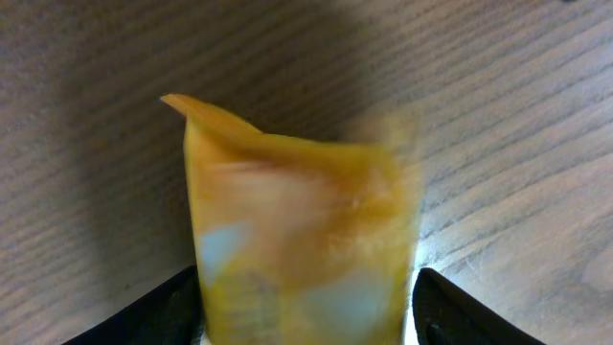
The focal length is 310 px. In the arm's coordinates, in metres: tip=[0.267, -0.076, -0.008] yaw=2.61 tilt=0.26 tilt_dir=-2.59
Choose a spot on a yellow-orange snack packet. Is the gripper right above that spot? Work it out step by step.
Yellow-orange snack packet: pixel (303, 207)
Going straight down, the gripper lands at: (305, 282)
Error right in the image: about -0.002 m
Error up in the image: about 0.027 m
Image right, in the arm's axes = (cos(yaw), sin(yaw)) = (cos(2.61), sin(2.61)) = (-0.862, 0.507)
Image up, in the arm's axes = (-sin(yaw), cos(yaw)) = (-0.507, -0.862)
Move = error right * image right + error up * image up = -0.002 * (-0.862, 0.507) + 0.027 * (-0.507, -0.862) = (-0.012, -0.024) m
Goal = tip + move = (0.267, -0.076) + (-0.012, -0.024) = (0.255, -0.100) m
Distance to move = sqrt((-0.012)^2 + (-0.024)^2) = 0.027 m
Lined up (within 0.02 m)? 0.027 >= 0.02, so no
